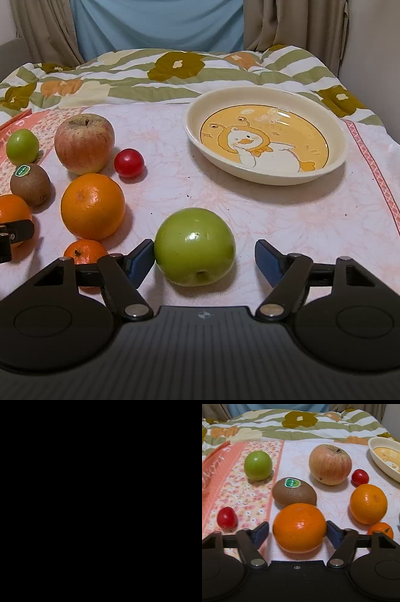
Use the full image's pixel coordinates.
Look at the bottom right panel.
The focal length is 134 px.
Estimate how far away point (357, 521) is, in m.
0.18
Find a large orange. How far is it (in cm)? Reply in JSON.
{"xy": [299, 527], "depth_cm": 12.8}
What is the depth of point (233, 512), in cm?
17.8
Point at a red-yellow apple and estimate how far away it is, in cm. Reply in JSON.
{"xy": [330, 464], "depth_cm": 19.0}
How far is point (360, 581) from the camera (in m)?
0.04
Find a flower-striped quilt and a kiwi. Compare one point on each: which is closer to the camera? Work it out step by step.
Flower-striped quilt: pixel (281, 426), depth ≈ 84.0 cm
Kiwi: pixel (294, 492), depth ≈ 17.5 cm
Depths: 17.5 < 84.0
Closer to the camera: kiwi
